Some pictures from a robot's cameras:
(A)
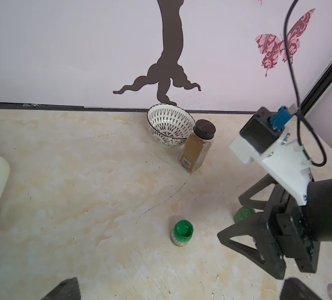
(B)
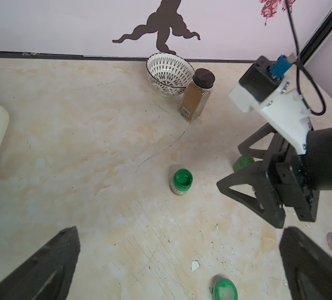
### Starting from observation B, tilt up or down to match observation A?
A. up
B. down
A.

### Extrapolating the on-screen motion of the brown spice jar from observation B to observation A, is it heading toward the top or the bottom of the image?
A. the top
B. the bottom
B.

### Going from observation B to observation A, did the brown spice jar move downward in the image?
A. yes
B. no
A.

